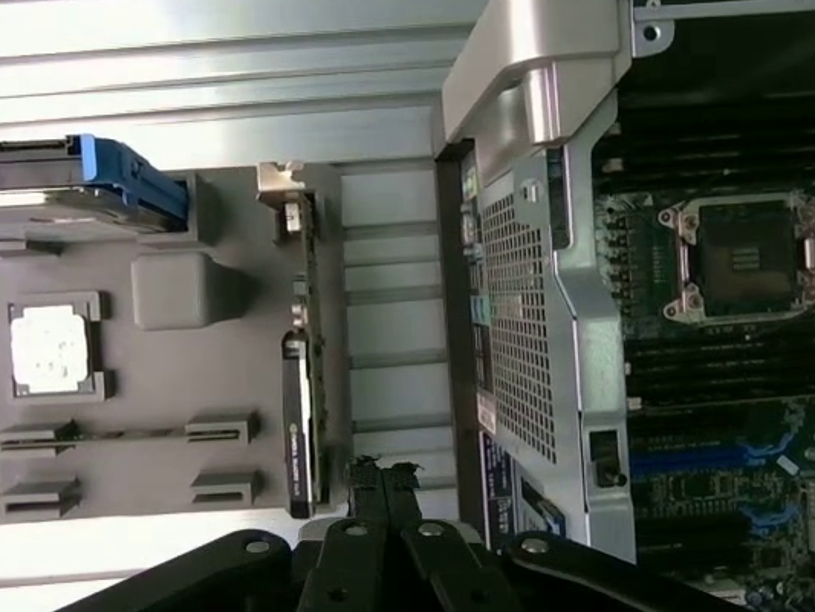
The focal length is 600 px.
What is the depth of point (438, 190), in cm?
35.4
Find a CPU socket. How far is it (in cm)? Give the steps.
Position in the image: (748, 248)
Endpoints: (738, 197), (746, 320)
Apparent size = √((746 − 738)² + (320 − 197)²) = 123 px
True size ≈ 7.4 cm
Distance from the camera = focal length × true size ÷ apparent size = 600 × 7.4 ÷ 123 = 36.1 cm
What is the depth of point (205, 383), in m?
0.367
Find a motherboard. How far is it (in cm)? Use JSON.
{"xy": [717, 237], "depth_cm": 35.3}
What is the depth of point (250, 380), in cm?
36.8
